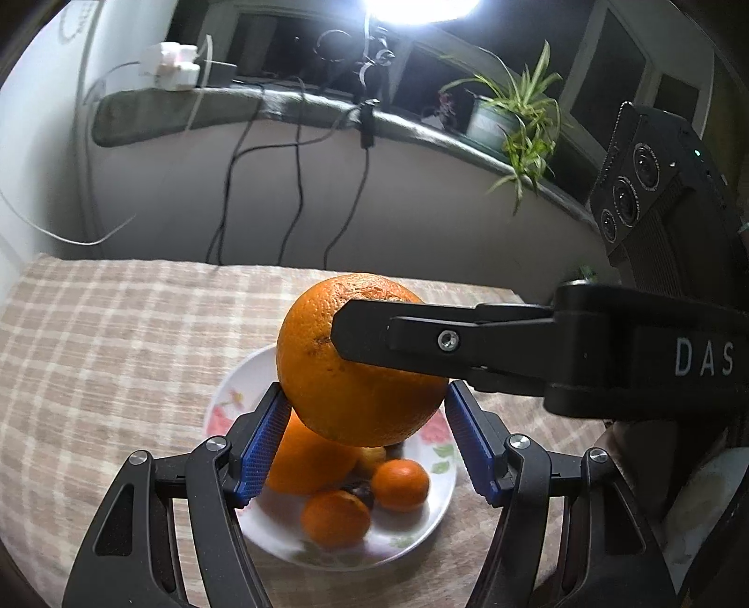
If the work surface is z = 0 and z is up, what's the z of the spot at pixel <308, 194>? roughly 4.4 cm
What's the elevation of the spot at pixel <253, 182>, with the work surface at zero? roughly 5.4 cm
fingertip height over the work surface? roughly 10.4 cm
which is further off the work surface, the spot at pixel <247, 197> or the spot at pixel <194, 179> the spot at pixel <194, 179>
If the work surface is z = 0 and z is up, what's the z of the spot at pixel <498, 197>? roughly 12.8 cm
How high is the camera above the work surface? roughly 21.3 cm
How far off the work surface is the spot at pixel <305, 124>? roughly 15.5 cm
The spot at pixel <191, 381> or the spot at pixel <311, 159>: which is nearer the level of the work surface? the spot at pixel <191, 381>
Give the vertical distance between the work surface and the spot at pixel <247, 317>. roughly 0.0 cm
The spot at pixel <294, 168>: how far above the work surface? roughly 8.4 cm
